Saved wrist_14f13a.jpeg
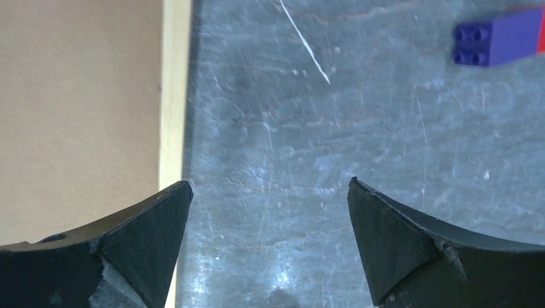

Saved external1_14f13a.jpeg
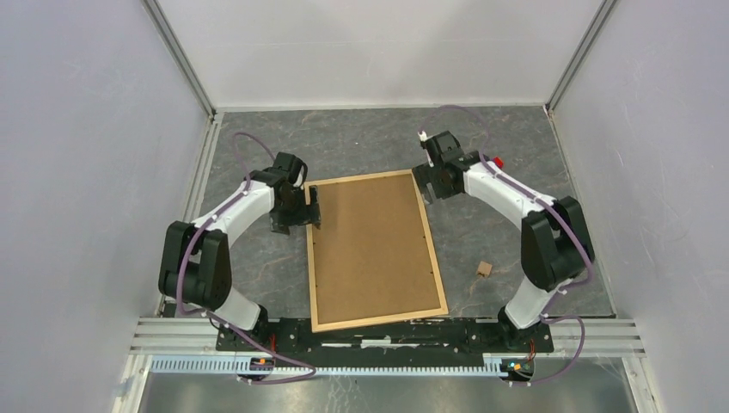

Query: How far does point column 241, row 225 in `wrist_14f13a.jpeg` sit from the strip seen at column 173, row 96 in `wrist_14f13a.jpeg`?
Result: 12.3 centimetres.
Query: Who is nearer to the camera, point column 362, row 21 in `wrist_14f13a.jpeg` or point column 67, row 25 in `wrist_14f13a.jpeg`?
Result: Point column 67, row 25 in `wrist_14f13a.jpeg`.
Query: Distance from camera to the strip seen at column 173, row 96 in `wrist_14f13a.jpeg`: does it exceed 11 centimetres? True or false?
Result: True.
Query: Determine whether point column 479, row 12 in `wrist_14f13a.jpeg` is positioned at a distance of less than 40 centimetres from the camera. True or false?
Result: True.
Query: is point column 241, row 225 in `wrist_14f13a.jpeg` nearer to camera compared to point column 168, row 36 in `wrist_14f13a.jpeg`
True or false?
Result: False.
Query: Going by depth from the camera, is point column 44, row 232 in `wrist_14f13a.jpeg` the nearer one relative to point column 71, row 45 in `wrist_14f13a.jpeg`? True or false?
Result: False.
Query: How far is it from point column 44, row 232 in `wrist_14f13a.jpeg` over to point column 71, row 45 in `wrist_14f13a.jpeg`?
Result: 14.1 centimetres.
